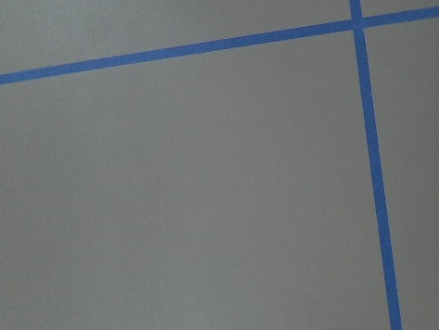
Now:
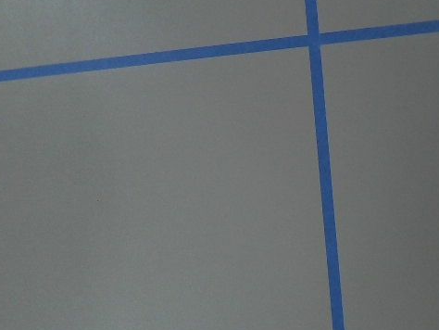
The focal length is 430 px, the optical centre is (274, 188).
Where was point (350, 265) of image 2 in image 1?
[399, 232]
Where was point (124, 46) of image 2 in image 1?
[180, 37]
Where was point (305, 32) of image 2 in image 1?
[349, 17]
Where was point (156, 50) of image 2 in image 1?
[210, 39]
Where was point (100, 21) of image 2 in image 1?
[157, 15]
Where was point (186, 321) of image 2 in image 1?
[244, 291]
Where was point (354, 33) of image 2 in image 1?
[394, 16]
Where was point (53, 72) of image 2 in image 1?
[113, 63]
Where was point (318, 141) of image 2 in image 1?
[364, 117]
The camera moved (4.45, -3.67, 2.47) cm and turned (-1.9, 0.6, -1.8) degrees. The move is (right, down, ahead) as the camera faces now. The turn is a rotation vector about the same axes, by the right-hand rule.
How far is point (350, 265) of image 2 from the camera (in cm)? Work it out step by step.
Same point in image 1: (399, 232)
Lens distortion: small
With the camera's turn undone = (399, 232) rotated by (1.9, -0.6, 1.8) degrees = (393, 221)
Disparity in y = 221 - 265 = -44 px
Pixels from centre = 221 - 188 = 33 px
Depth = (focal length × move down - pixels from centre × move ahead) / disparity = (430 × (-3.67) - 33 × 2.47) / (-44) = (-1578.1 - 81.51) / (-44) = -1659.61 / (-44) = 37.7 cm
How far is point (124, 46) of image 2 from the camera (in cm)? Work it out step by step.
Same point in image 1: (180, 37)
Lens distortion: small
With the camera's turn undone = (180, 37) rotated by (1.9, -0.6, 1.8) degrees = (179, 17)
Disparity in x = 179 - 124 = 55 px
Pixels from centre = 179 - 274 = -95 px
Depth = (focal length × move right - pixels from centre × move ahead) / disparity = (430 × 4.45 - (-95) × 2.47) / 55 = (1913.5 - (-234.65)) / 55 = 2148.15 / 55 = 39.1 cm
